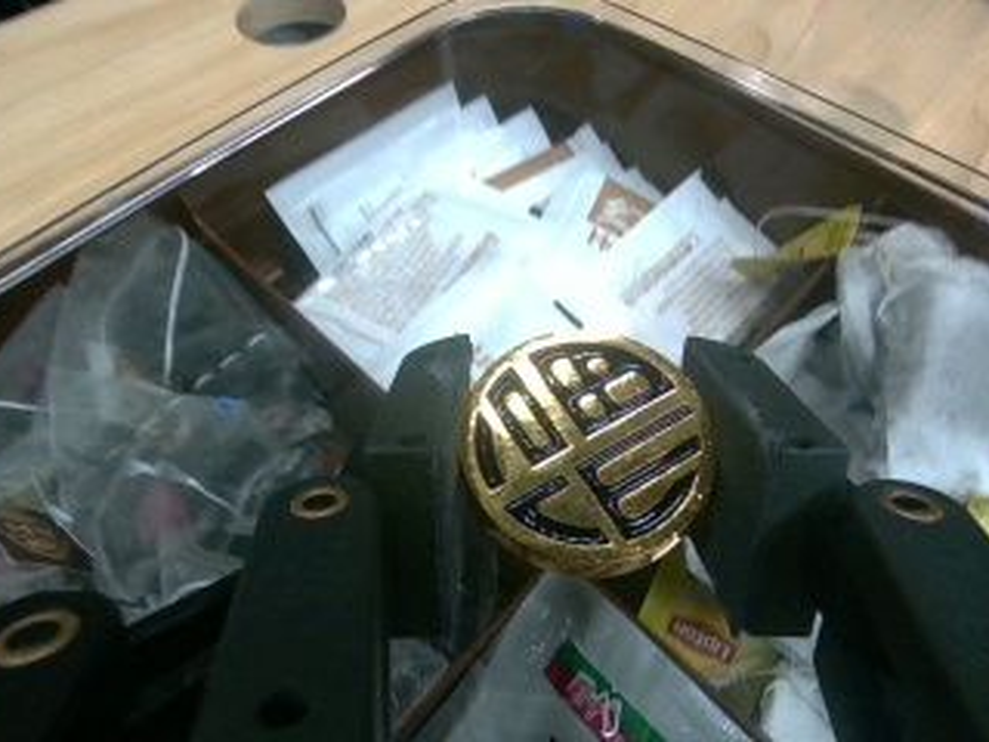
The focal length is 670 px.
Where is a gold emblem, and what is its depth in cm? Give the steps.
Pixel: (588, 440)
Edges: (465, 457), (712, 457)
Size in the image = 712 − 465 = 247 px
True size ≈ 3.2 cm
Depth = focal length × true size / size in the image = 670 × 3.2 / 247 = 8.7 cm
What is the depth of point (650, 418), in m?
0.091
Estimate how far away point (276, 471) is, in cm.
14.1
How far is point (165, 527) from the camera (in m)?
0.122
